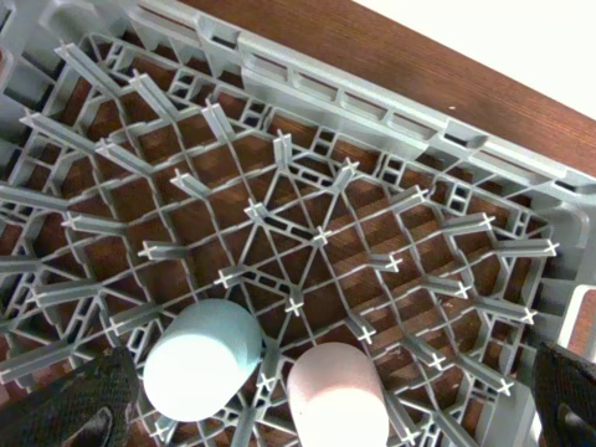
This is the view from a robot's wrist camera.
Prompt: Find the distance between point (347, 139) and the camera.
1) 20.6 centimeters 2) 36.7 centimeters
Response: 2

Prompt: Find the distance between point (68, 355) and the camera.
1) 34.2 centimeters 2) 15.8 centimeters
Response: 1

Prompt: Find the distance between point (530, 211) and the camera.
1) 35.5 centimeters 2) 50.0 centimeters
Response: 1

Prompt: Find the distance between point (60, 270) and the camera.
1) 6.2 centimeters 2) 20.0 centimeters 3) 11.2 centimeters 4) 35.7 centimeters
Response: 4

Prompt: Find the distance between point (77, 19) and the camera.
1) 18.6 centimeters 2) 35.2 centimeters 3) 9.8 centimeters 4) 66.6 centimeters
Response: 2

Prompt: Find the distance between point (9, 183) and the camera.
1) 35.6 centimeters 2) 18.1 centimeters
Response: 1

